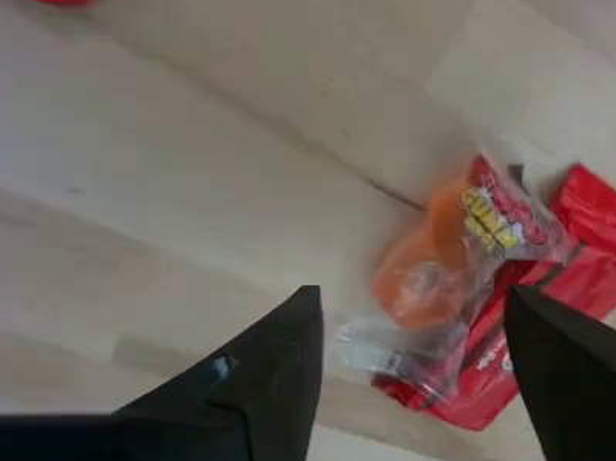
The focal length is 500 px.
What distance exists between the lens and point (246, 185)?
124 millimetres

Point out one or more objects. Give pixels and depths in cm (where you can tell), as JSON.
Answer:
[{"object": "red wrapped candy", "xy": [612, 241], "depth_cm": 11.4}, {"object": "clear wrapper", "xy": [433, 279]}]

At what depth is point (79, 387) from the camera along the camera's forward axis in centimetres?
16.5

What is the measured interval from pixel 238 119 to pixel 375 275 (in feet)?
0.178

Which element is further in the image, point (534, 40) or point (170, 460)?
point (534, 40)

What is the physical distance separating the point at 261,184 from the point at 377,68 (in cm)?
3.9

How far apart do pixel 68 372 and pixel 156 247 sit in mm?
57

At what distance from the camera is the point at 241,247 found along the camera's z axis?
133mm

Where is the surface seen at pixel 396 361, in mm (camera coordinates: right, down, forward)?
(26, 39, 148)

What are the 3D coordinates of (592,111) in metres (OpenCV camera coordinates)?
(0.065, -0.028, 0.108)

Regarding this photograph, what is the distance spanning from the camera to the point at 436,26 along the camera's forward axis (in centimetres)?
10.1

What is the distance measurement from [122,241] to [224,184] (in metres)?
0.032

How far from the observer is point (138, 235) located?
5.23 inches

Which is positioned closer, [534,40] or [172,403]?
[172,403]

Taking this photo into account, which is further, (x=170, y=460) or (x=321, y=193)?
(x=321, y=193)

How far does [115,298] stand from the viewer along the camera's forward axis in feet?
0.474

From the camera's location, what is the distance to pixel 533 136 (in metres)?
0.112

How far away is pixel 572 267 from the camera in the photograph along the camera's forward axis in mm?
116
